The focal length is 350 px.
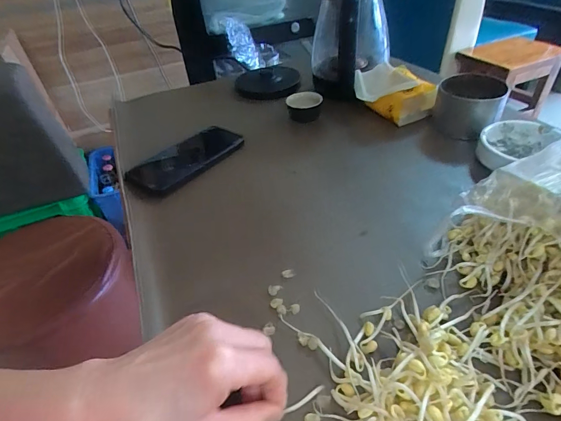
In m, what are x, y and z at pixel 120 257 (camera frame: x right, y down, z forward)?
(-0.342, 0.100, 0.742)

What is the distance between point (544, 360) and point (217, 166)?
1.312ft

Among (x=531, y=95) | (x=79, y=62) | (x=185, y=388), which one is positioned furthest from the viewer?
(x=531, y=95)

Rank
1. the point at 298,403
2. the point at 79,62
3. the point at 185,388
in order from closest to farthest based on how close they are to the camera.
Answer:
the point at 185,388 → the point at 298,403 → the point at 79,62

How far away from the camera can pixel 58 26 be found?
827 mm

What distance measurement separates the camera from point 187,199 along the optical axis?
0.454 metres

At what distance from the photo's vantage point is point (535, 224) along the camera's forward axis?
28.6cm

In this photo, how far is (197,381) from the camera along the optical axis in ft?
0.632

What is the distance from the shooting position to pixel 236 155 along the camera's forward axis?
1.641 feet

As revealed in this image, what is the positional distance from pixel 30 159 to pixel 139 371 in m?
0.804

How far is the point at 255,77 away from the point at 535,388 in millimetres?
664

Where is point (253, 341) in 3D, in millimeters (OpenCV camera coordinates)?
(-18, 88, 234)

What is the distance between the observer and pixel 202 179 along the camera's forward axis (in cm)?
47.5

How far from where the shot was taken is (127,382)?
20.2cm

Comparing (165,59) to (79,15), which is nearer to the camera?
(79,15)

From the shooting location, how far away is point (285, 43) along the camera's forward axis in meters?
1.285

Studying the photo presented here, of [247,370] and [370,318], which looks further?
[370,318]

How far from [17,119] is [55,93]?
260 mm

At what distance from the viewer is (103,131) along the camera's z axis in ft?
3.358

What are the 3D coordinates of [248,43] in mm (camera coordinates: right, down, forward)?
(-97, -510, 1063)

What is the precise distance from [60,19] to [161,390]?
0.940 meters

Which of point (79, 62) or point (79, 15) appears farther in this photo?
point (79, 62)

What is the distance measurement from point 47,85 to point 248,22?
2.303 ft
